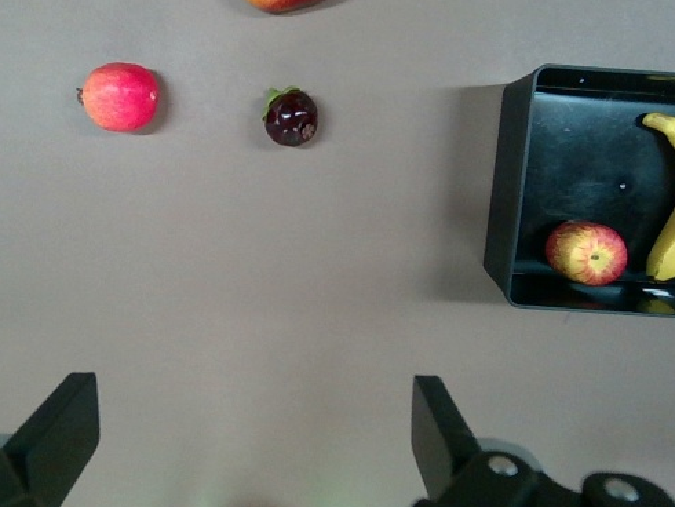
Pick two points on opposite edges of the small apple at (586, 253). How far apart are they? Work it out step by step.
True size ~ 6.8 cm
Edges: (586, 221), (586, 284)
Size in the image = 284 - 221 = 63 px
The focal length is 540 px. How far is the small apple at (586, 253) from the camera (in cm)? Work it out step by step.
Depth = focal length * true size / size in the image = 540 * 6.8 / 63 = 58.3 cm
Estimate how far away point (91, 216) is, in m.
0.64
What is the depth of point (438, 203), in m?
0.63
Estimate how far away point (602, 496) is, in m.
0.09
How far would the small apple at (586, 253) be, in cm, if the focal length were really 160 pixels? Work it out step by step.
Depth = focal length * true size / size in the image = 160 * 6.8 / 63 = 17.3 cm
